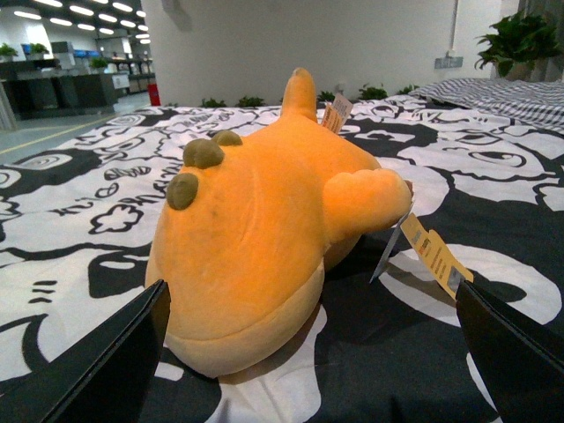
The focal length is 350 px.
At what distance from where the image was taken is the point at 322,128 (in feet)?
0.955

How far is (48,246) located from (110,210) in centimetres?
9.0

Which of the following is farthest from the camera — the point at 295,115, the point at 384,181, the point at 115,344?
the point at 295,115

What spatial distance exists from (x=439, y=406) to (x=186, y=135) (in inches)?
32.74

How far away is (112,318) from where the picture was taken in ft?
0.263

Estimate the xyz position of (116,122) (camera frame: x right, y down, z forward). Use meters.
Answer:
(-0.536, -0.299, 1.133)

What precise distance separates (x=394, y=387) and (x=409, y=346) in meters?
0.028

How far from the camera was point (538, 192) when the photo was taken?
1.318 ft

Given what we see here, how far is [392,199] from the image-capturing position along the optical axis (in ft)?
0.760

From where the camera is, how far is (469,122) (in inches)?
32.06

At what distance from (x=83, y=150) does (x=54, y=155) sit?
0.062 meters

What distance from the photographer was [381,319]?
0.749 ft

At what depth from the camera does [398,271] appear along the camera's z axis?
278 mm

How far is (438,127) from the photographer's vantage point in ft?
2.582

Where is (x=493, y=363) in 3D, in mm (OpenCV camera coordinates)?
(52, 37, 85)

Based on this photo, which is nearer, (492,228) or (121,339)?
(121,339)

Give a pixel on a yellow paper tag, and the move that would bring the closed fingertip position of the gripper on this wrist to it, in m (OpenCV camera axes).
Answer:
[434, 255], offset (0.101, 0.006, 0.150)

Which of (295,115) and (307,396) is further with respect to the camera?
(295,115)
